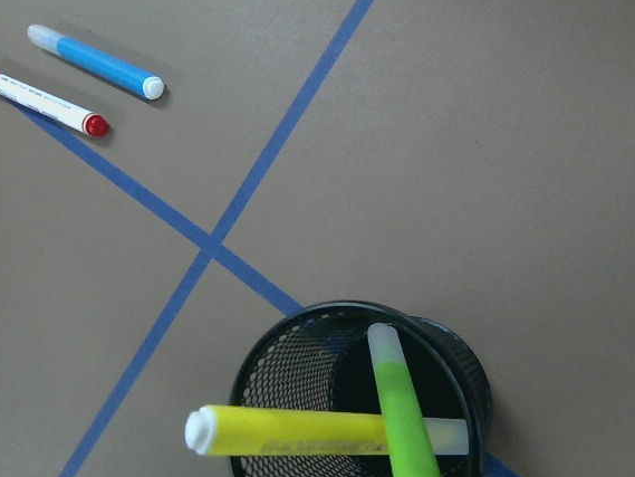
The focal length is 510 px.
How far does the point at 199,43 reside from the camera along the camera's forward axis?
1.125 feet

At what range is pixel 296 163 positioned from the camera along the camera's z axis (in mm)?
301

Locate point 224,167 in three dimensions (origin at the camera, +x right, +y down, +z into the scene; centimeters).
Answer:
(-5.7, -4.4, 32.0)

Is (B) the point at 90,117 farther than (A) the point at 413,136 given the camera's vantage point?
Yes

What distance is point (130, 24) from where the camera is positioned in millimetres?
369

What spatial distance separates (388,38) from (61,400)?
0.304 m

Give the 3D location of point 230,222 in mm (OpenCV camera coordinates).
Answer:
(-52, -9, 312)

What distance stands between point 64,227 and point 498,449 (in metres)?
0.306

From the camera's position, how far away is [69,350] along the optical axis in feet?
1.119

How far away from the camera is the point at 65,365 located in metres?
0.341

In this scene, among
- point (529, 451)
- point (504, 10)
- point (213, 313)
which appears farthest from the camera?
point (213, 313)

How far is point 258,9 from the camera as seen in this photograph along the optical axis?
33.0cm

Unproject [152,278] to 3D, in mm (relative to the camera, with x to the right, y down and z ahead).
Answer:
(-104, 25, 326)

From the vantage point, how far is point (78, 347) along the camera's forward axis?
33.9cm

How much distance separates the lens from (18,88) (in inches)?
14.99

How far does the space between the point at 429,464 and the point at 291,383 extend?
7.8 cm

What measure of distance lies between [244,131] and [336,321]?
0.156 meters

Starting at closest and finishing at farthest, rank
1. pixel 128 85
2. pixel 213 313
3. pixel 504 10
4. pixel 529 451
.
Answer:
pixel 529 451
pixel 504 10
pixel 213 313
pixel 128 85

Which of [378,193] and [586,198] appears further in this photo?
[378,193]

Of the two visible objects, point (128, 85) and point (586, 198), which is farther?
point (128, 85)

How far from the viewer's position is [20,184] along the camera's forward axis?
38.4 centimetres

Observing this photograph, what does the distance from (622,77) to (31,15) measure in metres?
0.417

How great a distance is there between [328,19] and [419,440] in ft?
0.802
